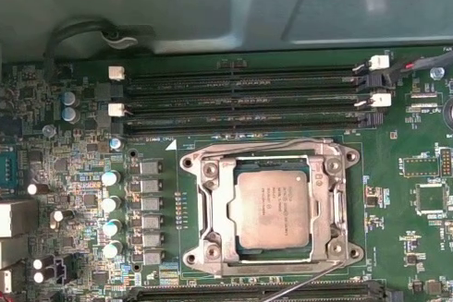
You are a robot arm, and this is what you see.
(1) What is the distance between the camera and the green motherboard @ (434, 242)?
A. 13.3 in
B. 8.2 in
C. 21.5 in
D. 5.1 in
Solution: B
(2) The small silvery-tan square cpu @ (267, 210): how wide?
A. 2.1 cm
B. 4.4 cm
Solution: B
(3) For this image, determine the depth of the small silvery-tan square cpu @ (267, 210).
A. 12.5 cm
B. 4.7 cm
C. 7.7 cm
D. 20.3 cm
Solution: D
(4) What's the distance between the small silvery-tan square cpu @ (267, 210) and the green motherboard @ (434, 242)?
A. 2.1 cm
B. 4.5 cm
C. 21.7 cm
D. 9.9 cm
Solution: D
